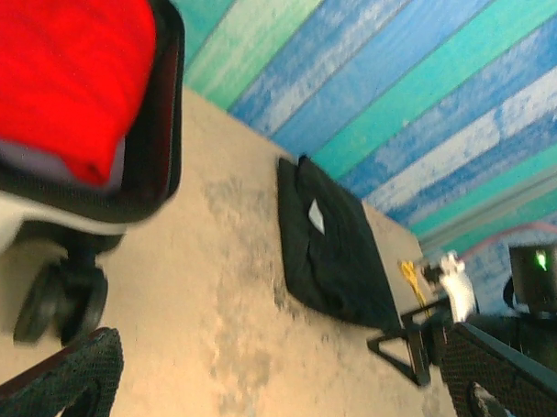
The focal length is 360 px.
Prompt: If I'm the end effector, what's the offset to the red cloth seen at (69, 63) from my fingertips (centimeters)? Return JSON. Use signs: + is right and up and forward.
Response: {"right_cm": -17, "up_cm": 6, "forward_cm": 24}

